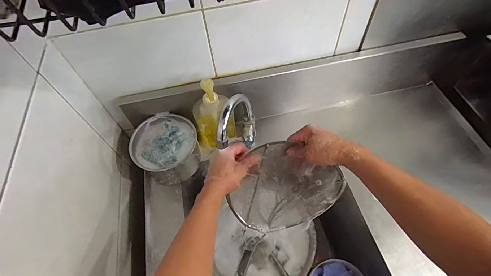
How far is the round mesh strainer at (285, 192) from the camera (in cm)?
56.5
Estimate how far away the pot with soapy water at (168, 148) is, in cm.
66.0
